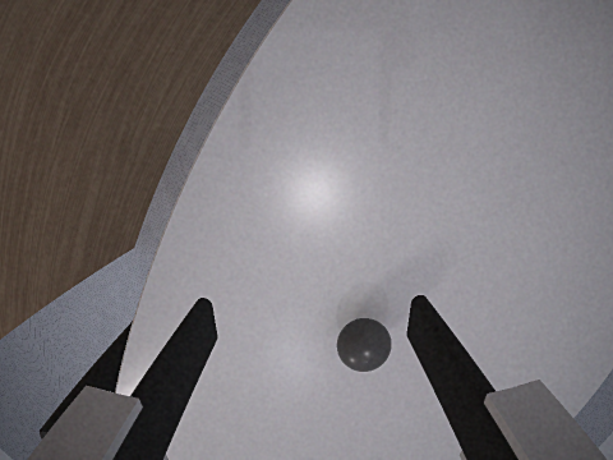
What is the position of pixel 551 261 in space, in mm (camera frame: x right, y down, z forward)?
(225, 29, 216)

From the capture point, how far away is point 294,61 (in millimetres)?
178

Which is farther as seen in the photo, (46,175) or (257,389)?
(46,175)

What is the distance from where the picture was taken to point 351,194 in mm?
200

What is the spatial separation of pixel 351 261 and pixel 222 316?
0.11 metres

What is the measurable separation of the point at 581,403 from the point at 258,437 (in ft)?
1.58

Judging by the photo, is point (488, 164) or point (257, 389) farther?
point (257, 389)

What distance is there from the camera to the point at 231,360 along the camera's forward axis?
23.1cm

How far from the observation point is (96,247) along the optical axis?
0.73m

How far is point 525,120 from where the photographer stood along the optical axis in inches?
7.35

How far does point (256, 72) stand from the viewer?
0.18 metres

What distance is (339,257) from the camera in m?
0.21

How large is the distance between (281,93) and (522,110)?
187 mm

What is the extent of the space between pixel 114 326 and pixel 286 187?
52.84 inches

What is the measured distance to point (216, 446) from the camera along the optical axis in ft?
0.86

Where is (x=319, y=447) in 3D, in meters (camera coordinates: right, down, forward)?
(0.013, 0.228, 0.262)

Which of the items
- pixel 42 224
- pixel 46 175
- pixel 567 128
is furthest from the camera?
pixel 42 224
